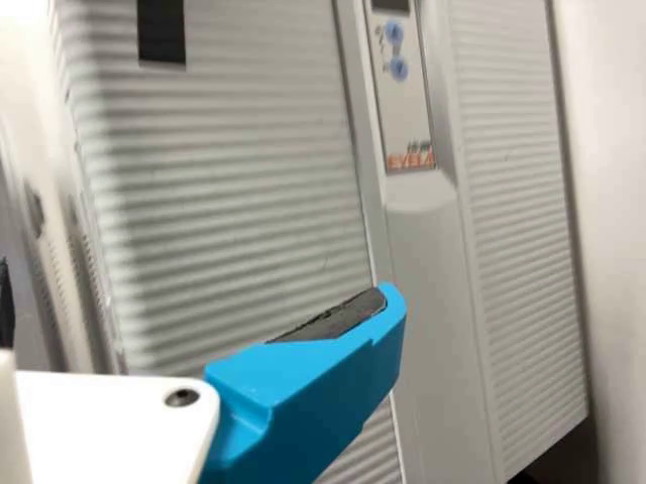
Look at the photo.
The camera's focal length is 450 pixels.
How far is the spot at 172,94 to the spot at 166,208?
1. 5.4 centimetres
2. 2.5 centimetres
2
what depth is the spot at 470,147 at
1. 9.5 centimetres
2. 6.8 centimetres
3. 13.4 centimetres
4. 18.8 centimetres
3
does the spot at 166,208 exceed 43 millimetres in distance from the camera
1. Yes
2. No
1
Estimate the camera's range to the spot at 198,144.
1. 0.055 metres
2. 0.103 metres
2
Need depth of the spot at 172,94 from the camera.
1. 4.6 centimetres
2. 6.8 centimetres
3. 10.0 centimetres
3
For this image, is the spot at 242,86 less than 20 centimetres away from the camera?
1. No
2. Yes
2
